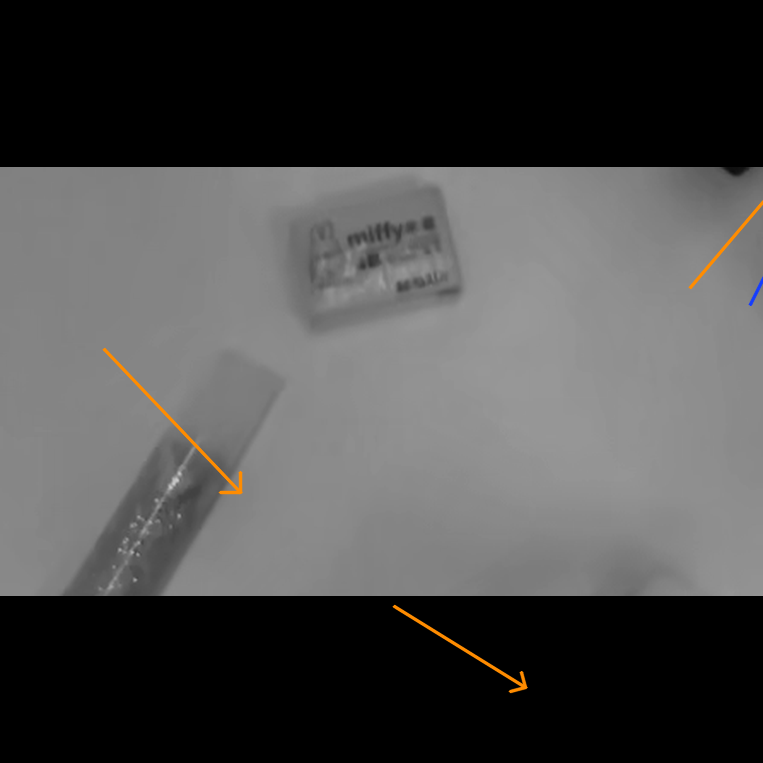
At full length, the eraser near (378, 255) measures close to 1.2 inches.
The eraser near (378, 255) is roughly 0.9 inches across.
